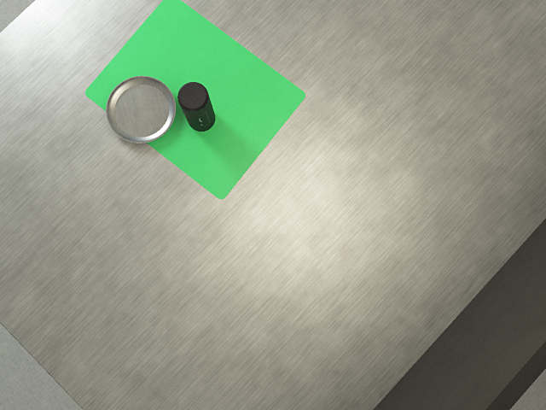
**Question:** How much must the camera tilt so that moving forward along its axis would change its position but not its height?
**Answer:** 81°.

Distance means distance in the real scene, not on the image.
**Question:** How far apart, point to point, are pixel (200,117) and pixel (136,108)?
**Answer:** 16.8 centimetres.

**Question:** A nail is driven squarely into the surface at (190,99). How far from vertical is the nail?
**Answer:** 0°.

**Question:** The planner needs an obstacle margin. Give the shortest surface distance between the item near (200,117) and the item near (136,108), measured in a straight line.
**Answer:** 2.3 centimetres.

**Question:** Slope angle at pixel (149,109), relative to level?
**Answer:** 0°.

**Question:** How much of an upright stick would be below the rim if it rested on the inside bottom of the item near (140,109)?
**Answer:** 0.9 centimetres.

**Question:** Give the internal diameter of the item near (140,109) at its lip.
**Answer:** 13.0 centimetres.

